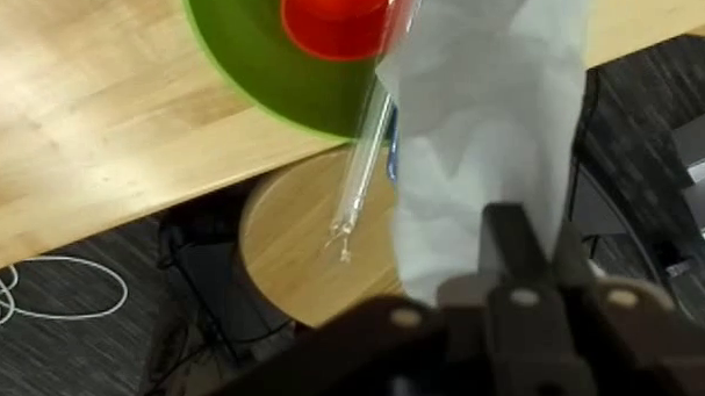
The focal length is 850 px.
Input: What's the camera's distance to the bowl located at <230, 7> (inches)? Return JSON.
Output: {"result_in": 18.1}
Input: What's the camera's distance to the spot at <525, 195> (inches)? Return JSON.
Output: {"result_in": 6.4}
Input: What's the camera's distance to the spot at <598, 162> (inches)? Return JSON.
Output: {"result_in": 70.1}
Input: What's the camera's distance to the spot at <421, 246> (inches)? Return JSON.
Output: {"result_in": 6.8}
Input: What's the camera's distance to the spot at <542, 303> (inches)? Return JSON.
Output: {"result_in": 4.9}
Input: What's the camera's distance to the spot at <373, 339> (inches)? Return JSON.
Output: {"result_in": 4.5}
